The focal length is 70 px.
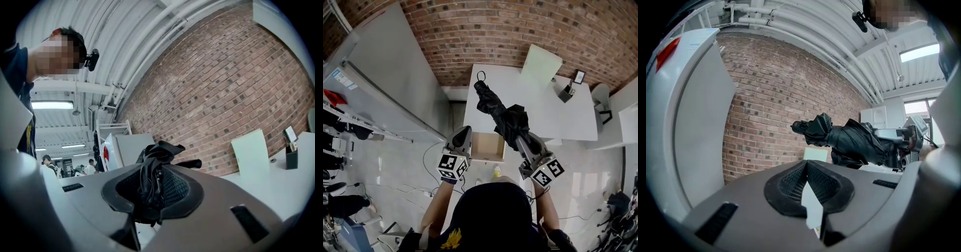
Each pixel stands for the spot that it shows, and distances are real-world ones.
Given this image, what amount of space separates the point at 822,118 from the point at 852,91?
71.83 inches

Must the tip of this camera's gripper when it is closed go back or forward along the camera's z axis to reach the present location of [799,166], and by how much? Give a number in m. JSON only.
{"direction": "back", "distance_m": 0.019}

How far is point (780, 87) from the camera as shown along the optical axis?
750 millimetres

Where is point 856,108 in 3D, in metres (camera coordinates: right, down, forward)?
(1.184, -0.384, 1.477)

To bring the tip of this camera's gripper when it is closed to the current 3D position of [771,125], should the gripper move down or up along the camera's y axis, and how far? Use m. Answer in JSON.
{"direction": "up", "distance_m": 0.049}

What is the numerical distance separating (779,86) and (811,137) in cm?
76.3

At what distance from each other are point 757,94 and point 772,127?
1.188 ft

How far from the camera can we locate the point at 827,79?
42.72 inches

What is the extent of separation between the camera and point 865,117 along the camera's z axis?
52.93 inches

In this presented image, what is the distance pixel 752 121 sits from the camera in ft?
2.027

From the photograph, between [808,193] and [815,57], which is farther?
[815,57]

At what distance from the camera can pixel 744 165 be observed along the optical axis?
555 millimetres

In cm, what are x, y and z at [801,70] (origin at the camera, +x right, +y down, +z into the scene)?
(-4.2, -74.0, 87.3)

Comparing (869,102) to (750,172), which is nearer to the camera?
(750,172)

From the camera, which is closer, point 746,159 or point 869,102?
point 746,159

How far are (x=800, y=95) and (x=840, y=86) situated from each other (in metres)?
0.914

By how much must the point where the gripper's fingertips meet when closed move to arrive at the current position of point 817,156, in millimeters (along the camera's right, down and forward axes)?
(126, 282, 641)

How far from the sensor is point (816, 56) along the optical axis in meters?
1.014

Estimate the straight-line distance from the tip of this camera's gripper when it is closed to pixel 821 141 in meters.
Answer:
0.097

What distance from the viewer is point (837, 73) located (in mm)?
1245

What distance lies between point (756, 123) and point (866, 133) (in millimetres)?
776

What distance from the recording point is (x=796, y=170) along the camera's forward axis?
8.3 cm

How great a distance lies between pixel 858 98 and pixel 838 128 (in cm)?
198.2

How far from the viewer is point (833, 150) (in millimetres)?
197

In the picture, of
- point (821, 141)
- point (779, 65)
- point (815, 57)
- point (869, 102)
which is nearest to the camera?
point (821, 141)

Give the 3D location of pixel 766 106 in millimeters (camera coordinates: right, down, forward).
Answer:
(-373, -192, 682)

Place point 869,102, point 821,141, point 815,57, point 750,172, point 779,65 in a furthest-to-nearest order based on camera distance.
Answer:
1. point 869,102
2. point 815,57
3. point 779,65
4. point 750,172
5. point 821,141
